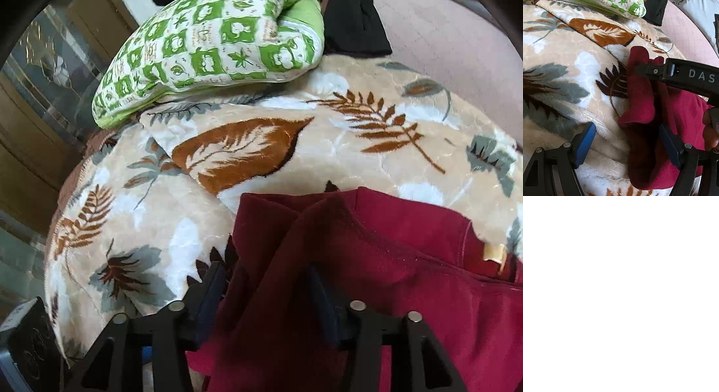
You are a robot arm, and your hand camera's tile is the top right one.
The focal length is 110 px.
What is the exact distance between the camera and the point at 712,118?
0.08 metres

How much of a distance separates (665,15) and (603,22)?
10.65 inches

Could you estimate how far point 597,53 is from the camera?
6.64 inches

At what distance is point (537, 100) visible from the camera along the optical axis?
0.09 metres

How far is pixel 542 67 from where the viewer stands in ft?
0.37

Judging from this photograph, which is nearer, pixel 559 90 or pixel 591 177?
pixel 591 177

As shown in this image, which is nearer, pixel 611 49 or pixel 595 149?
pixel 595 149

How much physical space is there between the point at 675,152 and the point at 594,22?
0.27 metres

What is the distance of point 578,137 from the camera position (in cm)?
8.5

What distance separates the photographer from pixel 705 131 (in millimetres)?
87

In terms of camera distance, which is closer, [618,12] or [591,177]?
[591,177]

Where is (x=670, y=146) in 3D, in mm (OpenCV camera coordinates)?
(44, 43, 80)

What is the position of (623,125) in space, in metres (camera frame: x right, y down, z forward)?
(0.003, 0.035, 0.132)

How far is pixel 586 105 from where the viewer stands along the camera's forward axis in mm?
123

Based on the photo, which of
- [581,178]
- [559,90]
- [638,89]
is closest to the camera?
[581,178]

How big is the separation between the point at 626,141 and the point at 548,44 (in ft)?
0.64

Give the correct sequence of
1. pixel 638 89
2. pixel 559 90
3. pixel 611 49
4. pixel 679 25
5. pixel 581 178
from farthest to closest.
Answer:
pixel 679 25
pixel 611 49
pixel 638 89
pixel 559 90
pixel 581 178

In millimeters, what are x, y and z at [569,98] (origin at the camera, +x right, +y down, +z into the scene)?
(-60, 1, 113)

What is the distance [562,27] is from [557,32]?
2.1 centimetres

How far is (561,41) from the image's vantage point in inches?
5.64

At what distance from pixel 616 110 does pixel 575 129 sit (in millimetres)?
62

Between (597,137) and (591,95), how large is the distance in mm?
53

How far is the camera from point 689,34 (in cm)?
32.9
